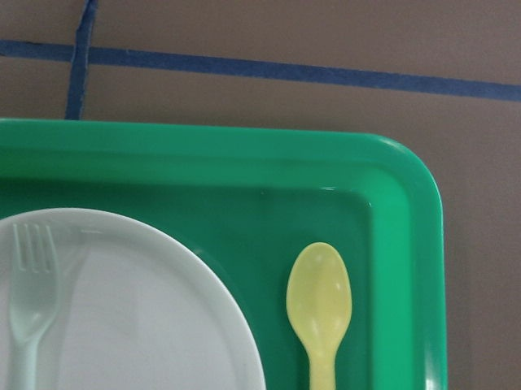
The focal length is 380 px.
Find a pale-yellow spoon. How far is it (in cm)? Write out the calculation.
Position in the image: (319, 305)
Opposite edges: (288, 316), (350, 316)
Span in the image = 350 - 288 = 62 px
True span ~ 3.3 cm
Depth = focal length * true span / span in the image = 380 * 3.3 / 62 = 20.2 cm
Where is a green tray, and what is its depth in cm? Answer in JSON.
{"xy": [245, 195], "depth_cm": 21.1}
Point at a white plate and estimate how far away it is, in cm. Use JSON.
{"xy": [149, 320], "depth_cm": 19.8}
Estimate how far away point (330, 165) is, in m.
0.188
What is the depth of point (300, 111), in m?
0.219
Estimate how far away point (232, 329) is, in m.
0.190
